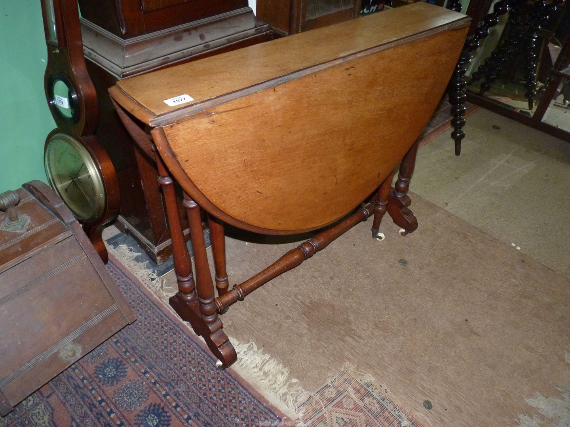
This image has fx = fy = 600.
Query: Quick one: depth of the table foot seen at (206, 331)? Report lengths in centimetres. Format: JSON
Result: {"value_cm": 126.4}
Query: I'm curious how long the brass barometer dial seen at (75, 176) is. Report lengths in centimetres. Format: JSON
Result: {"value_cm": 20.6}
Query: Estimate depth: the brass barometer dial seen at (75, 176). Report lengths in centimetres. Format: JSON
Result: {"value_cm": 131.6}
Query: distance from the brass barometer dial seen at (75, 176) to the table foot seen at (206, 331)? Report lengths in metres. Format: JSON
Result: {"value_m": 0.448}
